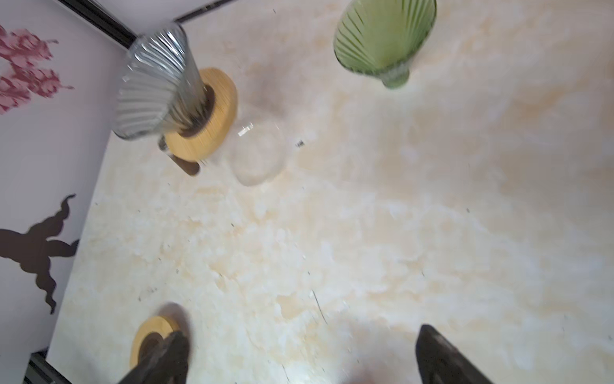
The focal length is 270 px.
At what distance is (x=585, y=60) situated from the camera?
0.792 ft

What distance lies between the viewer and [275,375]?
0.998 ft

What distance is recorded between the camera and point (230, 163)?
16.34 inches

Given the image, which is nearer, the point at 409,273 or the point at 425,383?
the point at 425,383

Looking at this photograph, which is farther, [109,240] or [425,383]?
[109,240]

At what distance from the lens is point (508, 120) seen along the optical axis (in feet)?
0.845

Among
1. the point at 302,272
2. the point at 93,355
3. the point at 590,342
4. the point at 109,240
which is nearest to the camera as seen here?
the point at 590,342

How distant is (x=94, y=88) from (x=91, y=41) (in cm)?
10.6

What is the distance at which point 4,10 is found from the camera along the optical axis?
0.508 m

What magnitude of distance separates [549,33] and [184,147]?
1.238 feet

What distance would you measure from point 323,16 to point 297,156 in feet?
0.680

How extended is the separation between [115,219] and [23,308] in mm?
284

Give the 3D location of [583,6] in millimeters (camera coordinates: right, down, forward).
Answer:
(258, -161, 252)

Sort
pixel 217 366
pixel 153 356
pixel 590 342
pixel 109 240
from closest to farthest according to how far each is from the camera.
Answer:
pixel 153 356
pixel 590 342
pixel 217 366
pixel 109 240

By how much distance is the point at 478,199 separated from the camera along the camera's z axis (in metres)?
0.254

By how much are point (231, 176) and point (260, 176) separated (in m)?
0.056

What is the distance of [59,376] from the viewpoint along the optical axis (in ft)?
1.617

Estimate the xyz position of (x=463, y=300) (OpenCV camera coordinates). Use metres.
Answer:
(0.140, 0.091, 0.241)

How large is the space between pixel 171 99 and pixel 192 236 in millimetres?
256

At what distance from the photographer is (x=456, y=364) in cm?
7.4

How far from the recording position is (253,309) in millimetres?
336

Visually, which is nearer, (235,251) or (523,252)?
(523,252)

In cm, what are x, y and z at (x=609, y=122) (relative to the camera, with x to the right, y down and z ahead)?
(25.0, -5.3, 22.5)
